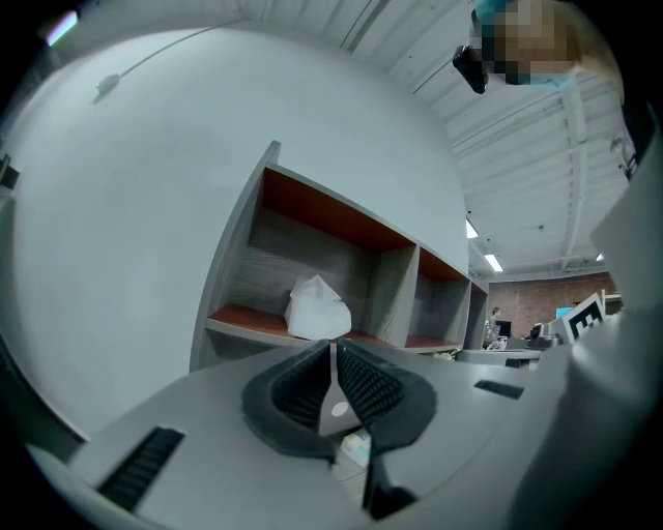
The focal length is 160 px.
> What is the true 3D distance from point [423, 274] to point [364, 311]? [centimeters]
Somewhere around 25.9 cm.
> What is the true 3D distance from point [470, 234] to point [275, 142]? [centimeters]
Somewhere around 279.4 cm.
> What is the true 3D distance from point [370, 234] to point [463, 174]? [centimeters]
Somewhere around 214.1 cm.
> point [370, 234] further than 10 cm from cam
yep
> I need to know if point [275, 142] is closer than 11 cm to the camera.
nope
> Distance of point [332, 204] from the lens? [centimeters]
It's about 23.4 cm away.
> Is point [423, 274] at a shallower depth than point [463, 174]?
yep
